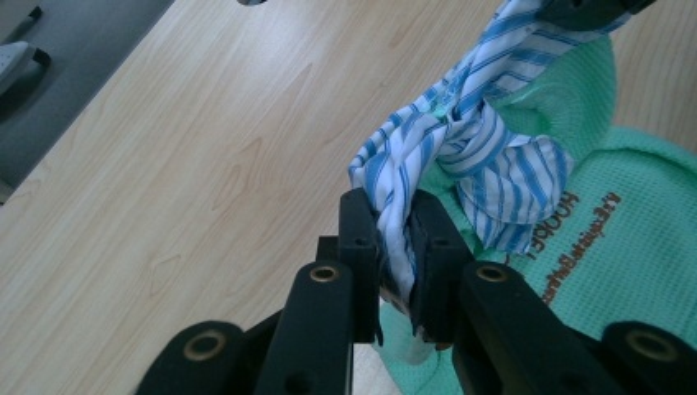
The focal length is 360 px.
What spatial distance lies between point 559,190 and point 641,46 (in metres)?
0.166

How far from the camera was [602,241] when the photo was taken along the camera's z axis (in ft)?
0.582

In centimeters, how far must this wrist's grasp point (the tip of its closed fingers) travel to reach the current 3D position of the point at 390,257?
3.0

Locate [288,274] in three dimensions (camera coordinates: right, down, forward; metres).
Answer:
(-0.037, 0.046, 0.217)

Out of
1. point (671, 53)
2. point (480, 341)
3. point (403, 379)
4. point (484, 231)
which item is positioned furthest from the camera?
point (671, 53)

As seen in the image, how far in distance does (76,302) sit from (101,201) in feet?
0.248

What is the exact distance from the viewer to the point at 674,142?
0.191 metres

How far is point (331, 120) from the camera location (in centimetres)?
25.1

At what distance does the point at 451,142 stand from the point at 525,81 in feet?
0.110

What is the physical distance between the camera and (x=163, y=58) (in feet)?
1.055

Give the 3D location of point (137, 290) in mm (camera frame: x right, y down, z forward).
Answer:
(-143, 62, 239)

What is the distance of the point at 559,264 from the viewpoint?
7.06 inches

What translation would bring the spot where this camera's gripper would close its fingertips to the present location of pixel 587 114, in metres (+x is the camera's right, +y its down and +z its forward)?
(0.079, -0.038, 0.017)

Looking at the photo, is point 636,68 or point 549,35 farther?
point 636,68

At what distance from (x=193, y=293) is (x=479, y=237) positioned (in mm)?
185

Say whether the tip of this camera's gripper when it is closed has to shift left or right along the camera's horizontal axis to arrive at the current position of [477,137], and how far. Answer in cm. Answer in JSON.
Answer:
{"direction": "right", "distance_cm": 2.5}

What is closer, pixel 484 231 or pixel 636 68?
pixel 484 231

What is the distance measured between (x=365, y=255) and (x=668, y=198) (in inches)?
7.26

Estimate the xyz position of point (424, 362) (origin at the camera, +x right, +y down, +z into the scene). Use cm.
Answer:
(3.7, 8.1, 17.5)

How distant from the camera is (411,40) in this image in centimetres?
26.0

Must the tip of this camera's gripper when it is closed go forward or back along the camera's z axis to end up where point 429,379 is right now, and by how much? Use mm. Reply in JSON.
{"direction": "forward", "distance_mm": 60}

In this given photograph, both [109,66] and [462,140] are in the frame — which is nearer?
[462,140]

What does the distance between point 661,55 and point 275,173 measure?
0.248 m

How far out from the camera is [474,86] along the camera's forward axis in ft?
0.313

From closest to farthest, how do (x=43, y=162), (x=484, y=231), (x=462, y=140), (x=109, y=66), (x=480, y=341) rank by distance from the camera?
(x=480, y=341)
(x=462, y=140)
(x=484, y=231)
(x=43, y=162)
(x=109, y=66)

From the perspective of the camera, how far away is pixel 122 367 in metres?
0.221

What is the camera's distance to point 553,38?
9.8 cm
